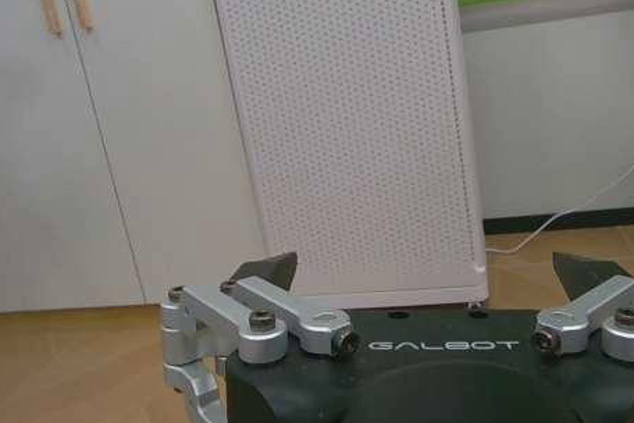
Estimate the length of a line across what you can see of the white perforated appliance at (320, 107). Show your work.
Real size ≈ 54.2 cm
Endpoints: (240, 121), (464, 84)
Size in the image = sqrt((464 - 240)^2 + (121 - 84)^2) = 227 px
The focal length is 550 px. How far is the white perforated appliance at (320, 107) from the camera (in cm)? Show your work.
Distance = focal length * real size / size in the image = 550 * 54.2 / 227 = 131.3 cm
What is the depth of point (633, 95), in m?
1.68
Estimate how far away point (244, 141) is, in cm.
133.7
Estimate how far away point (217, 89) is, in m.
1.35
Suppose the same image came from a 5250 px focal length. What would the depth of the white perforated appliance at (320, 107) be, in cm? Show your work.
Distance = focal length * real size / size in the image = 5250 * 54.2 / 227 = 1253.5 cm
